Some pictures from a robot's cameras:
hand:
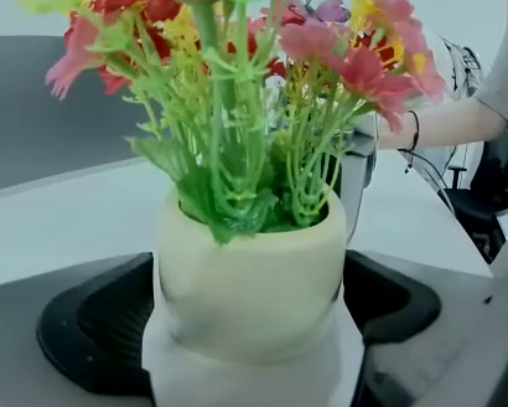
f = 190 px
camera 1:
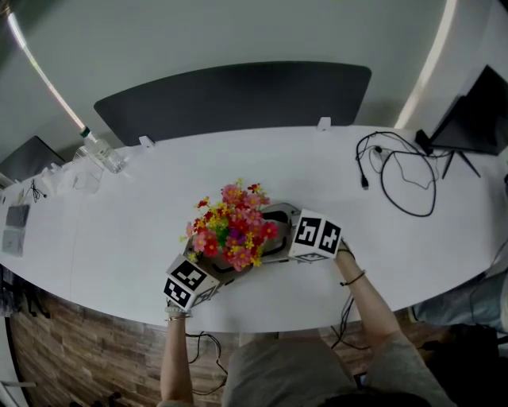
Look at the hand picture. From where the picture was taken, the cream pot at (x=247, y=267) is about 7 cm away.
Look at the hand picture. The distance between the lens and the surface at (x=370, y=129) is 15 cm.
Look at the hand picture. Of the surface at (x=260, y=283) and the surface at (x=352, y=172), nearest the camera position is the surface at (x=260, y=283).
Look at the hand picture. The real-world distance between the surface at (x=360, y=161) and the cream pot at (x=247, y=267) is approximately 13 cm.
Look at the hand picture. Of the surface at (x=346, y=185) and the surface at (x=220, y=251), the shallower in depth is the surface at (x=220, y=251).
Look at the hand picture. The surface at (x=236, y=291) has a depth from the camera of 7 cm.
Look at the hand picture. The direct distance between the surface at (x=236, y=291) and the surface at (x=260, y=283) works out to 1 cm.
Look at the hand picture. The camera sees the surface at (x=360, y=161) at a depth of 14 cm.
